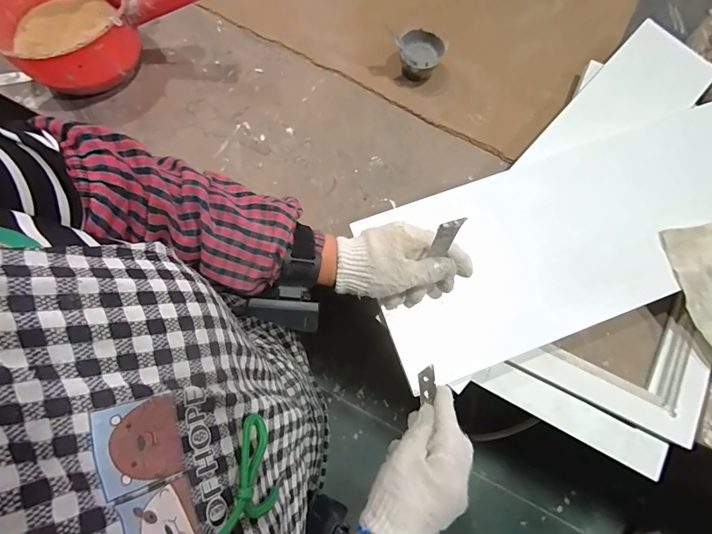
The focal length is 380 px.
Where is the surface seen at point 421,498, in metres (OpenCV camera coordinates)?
(0.056, 0.196, 0.322)

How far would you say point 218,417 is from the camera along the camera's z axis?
7.87 inches

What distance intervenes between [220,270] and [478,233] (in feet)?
0.948

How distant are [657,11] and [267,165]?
657mm

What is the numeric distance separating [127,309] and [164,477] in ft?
0.257

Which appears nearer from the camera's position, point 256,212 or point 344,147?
point 256,212

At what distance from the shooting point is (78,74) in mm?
451

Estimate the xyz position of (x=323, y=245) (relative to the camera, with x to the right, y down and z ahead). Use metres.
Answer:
(-0.031, -0.021, 0.357)

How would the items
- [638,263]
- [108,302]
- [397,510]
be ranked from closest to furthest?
[108,302], [397,510], [638,263]

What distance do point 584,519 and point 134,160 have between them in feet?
5.044

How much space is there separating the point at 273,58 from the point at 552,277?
47.3cm

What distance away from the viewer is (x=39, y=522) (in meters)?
0.130

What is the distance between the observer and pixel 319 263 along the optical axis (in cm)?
35.2

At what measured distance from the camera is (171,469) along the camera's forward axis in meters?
0.174

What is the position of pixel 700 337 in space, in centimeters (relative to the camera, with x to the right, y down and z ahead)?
(40.7, 8.4, 44.8)

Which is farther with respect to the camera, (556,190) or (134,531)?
(556,190)

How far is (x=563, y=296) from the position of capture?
0.429 metres

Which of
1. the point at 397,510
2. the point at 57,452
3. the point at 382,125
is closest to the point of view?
the point at 57,452

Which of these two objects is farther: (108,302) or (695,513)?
(695,513)

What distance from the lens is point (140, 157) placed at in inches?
10.81

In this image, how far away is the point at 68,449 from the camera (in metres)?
0.149

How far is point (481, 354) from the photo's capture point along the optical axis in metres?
0.407

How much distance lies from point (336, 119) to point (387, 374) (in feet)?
3.027
